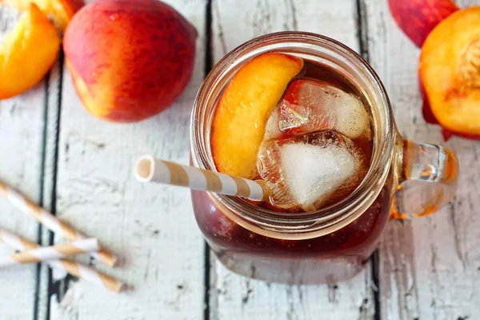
Across, is the jar rim at 304,217 bigger than 4 inches?
(A) Yes
(B) No
Answer:
(B)
I'm about to grab the ice cube at 311,170. How wide is it?
(A) 0.4 inches
(B) 2.1 inches
(C) 1.1 inches
(D) 0.6 inches
Answer:
(C)
Range to the jar rim at 304,217?
(A) 7.1 inches
(B) 12.7 inches
Answer:
(B)
How far does the ice cube at 311,170 extend at its longest?
(A) 1.6 inches
(B) 0.7 inches
Answer:
(A)
